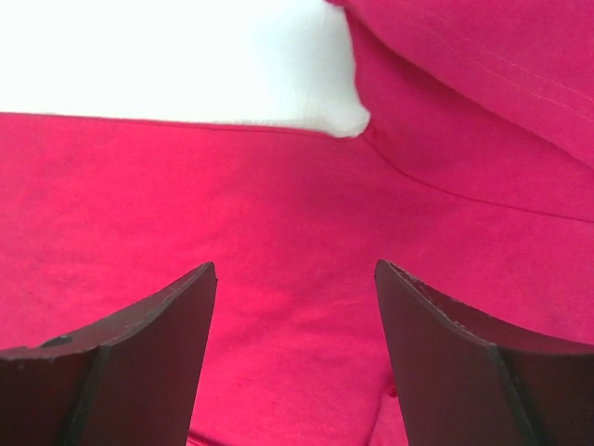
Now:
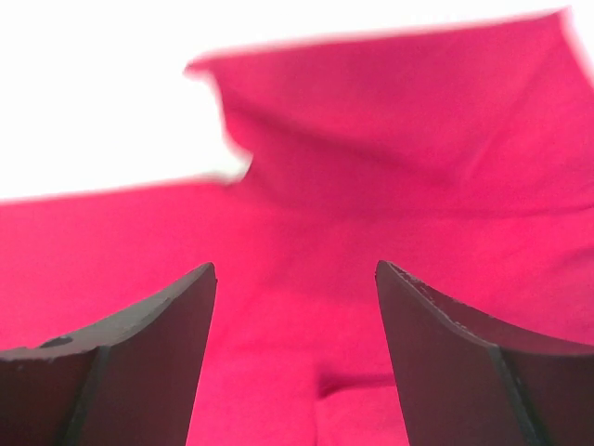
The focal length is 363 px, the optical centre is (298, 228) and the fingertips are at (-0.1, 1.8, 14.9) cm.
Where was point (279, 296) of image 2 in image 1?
[365, 279]
